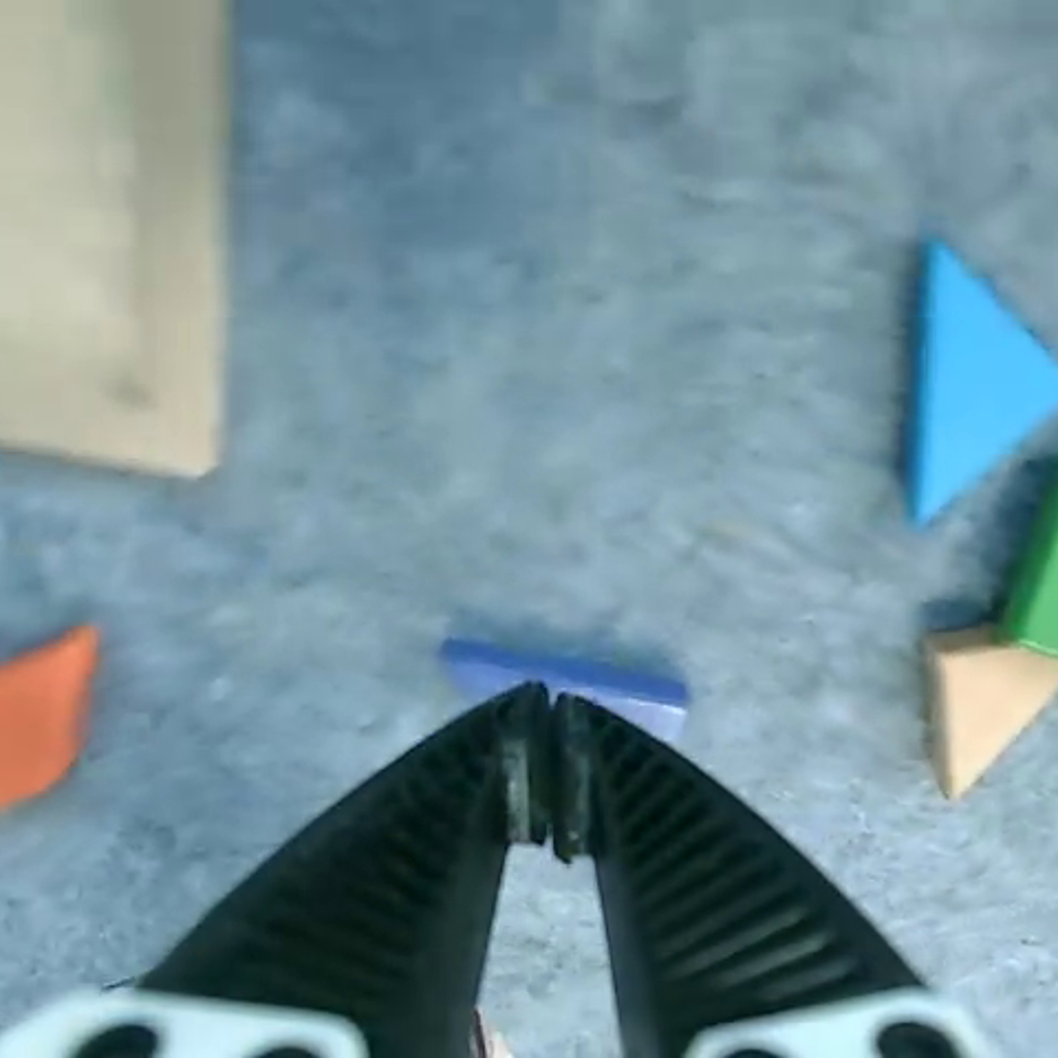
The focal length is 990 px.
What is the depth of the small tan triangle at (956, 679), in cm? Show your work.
Real span ≈ 2.4 cm
Endpoints: (924, 649), (1015, 736)
Span in pixels = sqrt((1015 - 924)^2 + (736 - 649)^2) = 126 px
Depth = focal length * real span / span in pixels = 990 * 2.4 / 126 = 18.9 cm
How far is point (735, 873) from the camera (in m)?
0.094
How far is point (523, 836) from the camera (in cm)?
11.1
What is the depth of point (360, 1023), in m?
0.076
